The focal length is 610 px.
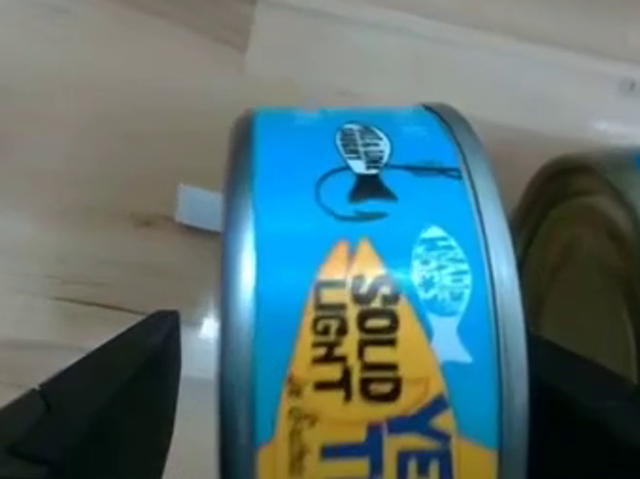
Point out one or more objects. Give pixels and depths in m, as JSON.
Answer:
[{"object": "blue-labelled tuna can", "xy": [369, 355], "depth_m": 0.068}]

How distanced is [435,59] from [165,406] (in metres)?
0.103

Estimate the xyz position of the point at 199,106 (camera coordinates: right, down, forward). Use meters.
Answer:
(-0.029, -0.032, 0.145)

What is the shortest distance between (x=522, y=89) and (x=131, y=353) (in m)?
0.114

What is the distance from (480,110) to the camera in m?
0.152

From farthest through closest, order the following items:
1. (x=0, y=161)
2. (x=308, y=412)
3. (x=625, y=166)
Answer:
(x=0, y=161), (x=625, y=166), (x=308, y=412)

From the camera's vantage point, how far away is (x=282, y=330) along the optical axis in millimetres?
69

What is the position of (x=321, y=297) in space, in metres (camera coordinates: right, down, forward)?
(0.000, 0.006, 0.070)

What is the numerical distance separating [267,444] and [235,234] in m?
0.024

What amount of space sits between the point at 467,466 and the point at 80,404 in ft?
0.145

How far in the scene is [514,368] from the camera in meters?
0.071

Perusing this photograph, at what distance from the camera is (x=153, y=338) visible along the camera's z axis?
89mm

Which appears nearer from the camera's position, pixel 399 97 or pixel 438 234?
pixel 438 234

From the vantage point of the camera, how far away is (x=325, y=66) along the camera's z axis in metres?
0.147

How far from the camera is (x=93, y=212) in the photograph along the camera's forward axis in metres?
0.147

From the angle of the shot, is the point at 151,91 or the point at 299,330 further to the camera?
the point at 151,91

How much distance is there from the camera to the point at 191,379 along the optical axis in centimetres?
15.5

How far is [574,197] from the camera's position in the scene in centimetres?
11.7
